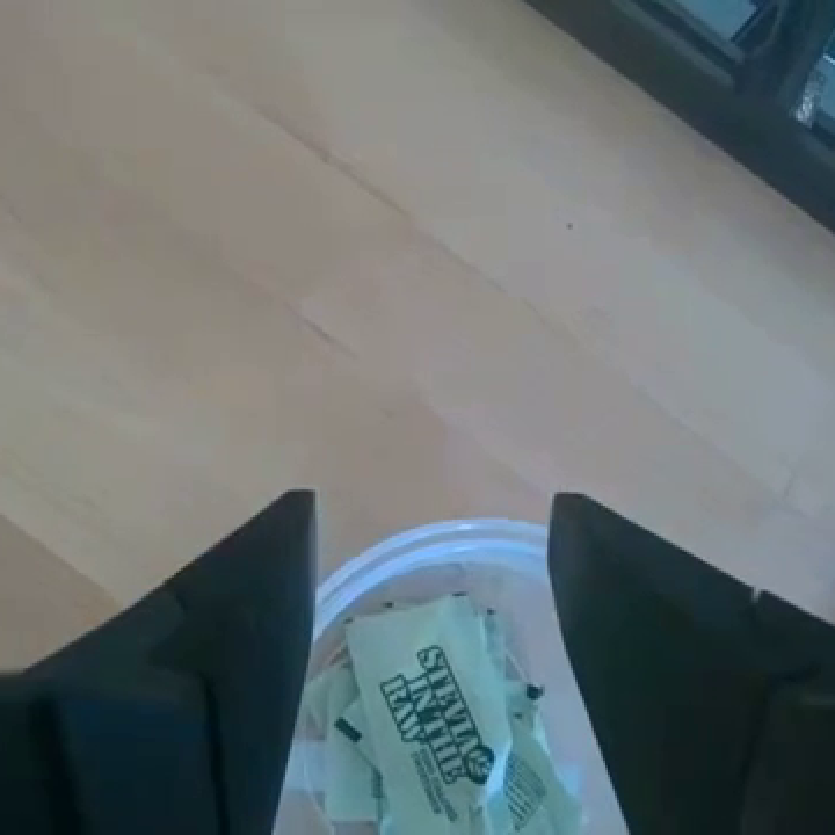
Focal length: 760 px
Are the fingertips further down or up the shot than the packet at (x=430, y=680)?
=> Up.
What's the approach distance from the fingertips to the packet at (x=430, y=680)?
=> Roughly 5.4 centimeters.
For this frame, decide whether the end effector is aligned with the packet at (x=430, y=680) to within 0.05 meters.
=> No.
